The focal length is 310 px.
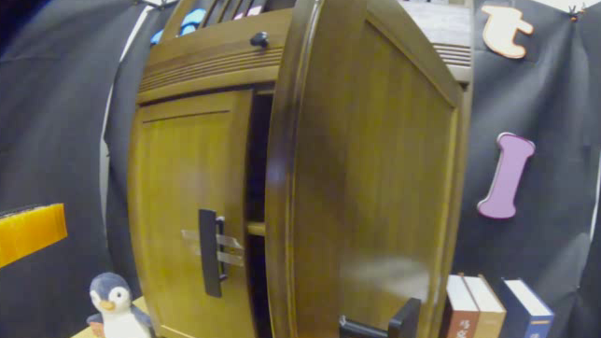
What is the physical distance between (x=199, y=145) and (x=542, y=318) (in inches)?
23.53

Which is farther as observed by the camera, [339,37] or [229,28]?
[229,28]

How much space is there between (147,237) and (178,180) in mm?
148

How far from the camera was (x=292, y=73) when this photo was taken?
0.443 ft

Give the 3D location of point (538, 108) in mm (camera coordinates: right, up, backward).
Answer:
(794, 299, -794)

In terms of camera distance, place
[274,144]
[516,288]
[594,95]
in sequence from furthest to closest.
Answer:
[594,95] → [516,288] → [274,144]

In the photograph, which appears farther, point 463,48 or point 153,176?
point 153,176

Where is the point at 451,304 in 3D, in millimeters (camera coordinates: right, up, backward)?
(218, -227, -357)

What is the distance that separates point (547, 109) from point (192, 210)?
1.115m

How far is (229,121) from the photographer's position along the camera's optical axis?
0.426m

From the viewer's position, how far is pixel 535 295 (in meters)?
0.342

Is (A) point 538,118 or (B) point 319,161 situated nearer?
(B) point 319,161

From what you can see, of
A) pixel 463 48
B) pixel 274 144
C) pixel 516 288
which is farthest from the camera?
pixel 516 288

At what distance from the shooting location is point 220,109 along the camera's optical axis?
1.414 ft

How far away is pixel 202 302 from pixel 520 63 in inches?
48.45

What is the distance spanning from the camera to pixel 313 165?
139 millimetres

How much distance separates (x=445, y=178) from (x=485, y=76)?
80.2cm

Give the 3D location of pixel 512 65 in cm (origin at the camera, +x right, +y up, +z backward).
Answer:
(70.1, 47.8, -82.8)

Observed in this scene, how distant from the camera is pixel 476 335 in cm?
32.0

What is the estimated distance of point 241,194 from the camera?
420 millimetres

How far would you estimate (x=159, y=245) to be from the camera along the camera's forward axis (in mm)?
486

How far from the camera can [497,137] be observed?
2.768 feet

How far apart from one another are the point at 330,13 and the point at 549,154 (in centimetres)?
104.6
